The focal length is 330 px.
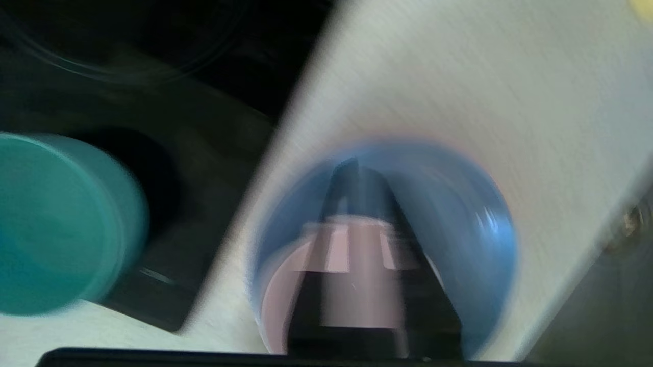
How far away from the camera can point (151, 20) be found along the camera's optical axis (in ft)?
0.754

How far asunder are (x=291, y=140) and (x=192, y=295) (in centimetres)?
15.0

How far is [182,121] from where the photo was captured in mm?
245

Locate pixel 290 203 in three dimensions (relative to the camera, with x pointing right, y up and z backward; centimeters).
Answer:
(-3.0, -1.2, -25.9)

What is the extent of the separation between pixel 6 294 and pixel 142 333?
0.098m

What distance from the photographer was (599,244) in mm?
304

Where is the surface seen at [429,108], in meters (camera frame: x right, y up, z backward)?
(0.080, 0.063, -0.262)

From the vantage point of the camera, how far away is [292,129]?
0.254 m

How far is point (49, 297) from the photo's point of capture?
21.9 centimetres

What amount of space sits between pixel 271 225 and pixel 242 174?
0.046 metres

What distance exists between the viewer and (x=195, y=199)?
0.255 metres

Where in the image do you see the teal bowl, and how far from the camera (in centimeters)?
(61, 225), 23.9 centimeters

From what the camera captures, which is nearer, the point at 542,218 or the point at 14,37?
the point at 14,37

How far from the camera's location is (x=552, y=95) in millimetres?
270

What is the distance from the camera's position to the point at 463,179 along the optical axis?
0.898ft

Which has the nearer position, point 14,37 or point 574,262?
point 14,37

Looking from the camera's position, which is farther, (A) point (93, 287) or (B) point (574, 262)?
(B) point (574, 262)

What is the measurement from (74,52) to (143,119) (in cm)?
6.1
